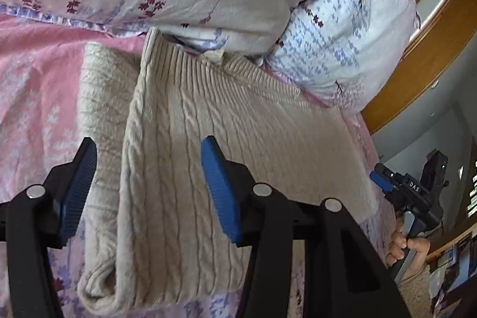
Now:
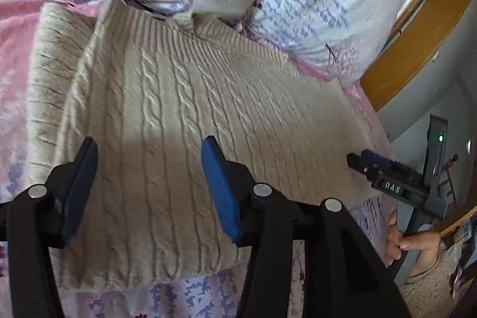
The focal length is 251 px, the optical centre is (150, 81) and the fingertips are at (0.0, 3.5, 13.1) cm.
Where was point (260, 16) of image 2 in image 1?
[280, 53]
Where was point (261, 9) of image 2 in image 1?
[282, 47]
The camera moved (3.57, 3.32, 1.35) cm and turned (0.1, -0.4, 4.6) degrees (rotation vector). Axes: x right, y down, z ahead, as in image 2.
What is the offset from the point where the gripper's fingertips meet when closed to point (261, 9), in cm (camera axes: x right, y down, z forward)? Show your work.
Match in image 1: (282, 47)
Lens distortion: too large to triangulate
Depth ~ 30.3 cm
Right of the camera ~ 14.8 cm
Down from the camera ~ -9.7 cm
Offset = (right, down, depth) - fingertips = (14.8, -9.7, 30.3) - (0.0, 3.5, 13.1) = (14.8, -13.2, 17.2) cm
Between the fingers? no
